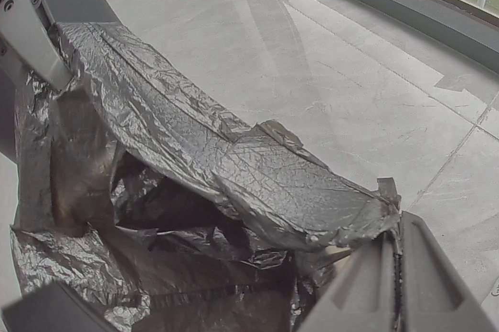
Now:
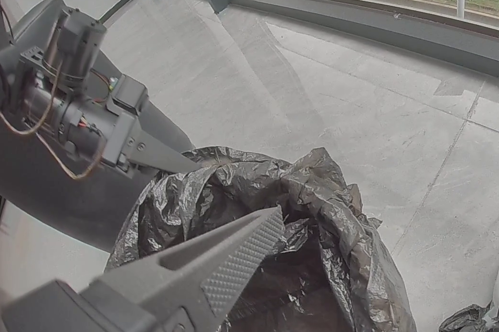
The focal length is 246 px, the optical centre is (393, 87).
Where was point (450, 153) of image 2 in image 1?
[450, 160]
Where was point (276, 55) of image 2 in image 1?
[280, 11]
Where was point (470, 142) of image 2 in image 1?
[475, 151]
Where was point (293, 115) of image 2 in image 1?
[282, 79]
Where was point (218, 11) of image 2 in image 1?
out of view
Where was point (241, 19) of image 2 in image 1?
out of view
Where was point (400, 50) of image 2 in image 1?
[416, 32]
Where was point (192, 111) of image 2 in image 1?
[179, 55]
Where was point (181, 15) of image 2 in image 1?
out of view
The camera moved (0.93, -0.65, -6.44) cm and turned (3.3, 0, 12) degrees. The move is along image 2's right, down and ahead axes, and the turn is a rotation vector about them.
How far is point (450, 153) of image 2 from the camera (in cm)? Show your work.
In image 1: (450, 160)
Lens distortion: small
Corrected for the turn = (450, 160) rotated by (-3.3, 0, -12) degrees = (467, 162)
Parallax in x = 467 - 450 = 17 px
Pixels from centre = 467 - 393 = 74 px
Depth = (focal length × move right - pixels from centre × move ahead) / parallax = (246 × 0.93 - 74 × (-6.44)) / 17 = (228.78 - (-476.56)) / 17 = 705.34 / 17 = 41.5 cm
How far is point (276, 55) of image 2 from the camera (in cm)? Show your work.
In image 1: (280, 11)
Lens distortion: too large to triangulate
Estimated depth ≈ 66.7 cm
